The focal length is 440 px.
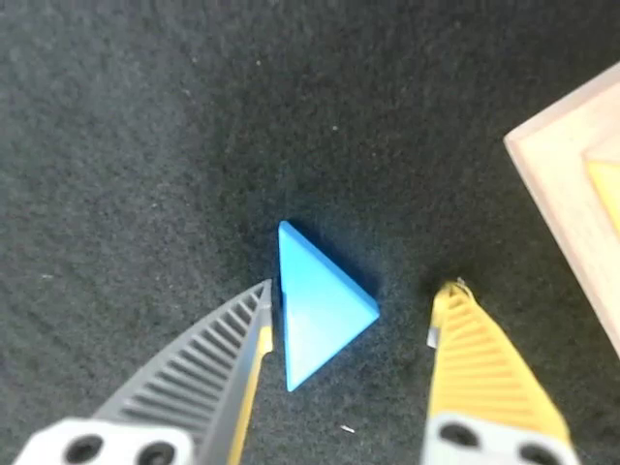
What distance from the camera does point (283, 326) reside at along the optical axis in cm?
12.1

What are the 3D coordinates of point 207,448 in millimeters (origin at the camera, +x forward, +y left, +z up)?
(72, 15, -36)

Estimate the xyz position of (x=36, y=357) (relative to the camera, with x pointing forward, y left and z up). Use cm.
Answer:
(13.3, 7.9, -3.9)

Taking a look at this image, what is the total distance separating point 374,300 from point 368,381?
0.03m

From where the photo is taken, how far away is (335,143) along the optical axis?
4.11 inches

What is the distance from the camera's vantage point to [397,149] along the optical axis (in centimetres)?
10.4

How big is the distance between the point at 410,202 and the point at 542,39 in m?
0.04

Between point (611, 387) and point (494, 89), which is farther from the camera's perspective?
point (611, 387)

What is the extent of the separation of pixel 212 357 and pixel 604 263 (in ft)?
0.30

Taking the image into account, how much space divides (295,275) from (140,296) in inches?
1.82

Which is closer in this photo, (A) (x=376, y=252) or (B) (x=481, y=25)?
(B) (x=481, y=25)

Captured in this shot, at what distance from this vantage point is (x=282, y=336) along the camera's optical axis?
0.12 meters

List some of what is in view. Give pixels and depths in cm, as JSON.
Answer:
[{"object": "light blue triangle", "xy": [315, 305], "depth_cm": 11.0}]

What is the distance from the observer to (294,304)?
11.0 centimetres

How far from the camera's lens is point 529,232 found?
0.11m

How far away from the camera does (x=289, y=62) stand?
9.8 cm

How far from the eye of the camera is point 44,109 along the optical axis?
0.346 feet
